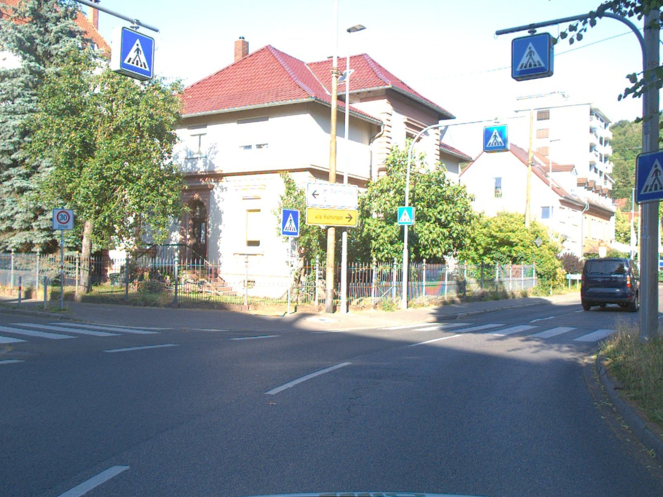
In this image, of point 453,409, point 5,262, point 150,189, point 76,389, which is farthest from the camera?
point 5,262

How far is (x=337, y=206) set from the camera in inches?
817

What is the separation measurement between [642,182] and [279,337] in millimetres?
8074

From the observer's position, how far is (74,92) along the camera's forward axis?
2311 cm

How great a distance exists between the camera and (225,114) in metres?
26.8

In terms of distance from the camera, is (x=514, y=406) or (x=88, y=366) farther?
(x=88, y=366)

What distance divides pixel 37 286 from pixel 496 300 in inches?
756

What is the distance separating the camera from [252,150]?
27.0m

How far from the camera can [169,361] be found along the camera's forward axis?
10.6 m

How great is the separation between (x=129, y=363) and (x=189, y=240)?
1921 centimetres

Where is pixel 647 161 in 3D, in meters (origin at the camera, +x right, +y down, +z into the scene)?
(5.20, -1.36, 10.96)

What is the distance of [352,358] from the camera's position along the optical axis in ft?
36.8

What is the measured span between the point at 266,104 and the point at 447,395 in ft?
64.1

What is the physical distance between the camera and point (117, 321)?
61.6ft

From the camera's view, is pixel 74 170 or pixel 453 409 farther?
pixel 74 170

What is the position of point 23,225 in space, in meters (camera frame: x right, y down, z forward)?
(-12.94, -0.92, 28.23)

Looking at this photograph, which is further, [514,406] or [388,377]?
[388,377]

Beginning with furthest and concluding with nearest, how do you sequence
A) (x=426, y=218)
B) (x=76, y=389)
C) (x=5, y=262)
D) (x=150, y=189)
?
(x=5, y=262) > (x=426, y=218) > (x=150, y=189) > (x=76, y=389)

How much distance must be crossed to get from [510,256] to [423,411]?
3341cm

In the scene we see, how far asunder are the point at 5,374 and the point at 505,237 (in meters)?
32.3

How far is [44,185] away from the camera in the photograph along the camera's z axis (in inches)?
956

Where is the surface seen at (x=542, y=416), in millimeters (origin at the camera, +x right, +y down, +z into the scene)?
(2224, 1687, 7035)

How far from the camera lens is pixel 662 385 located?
7621mm
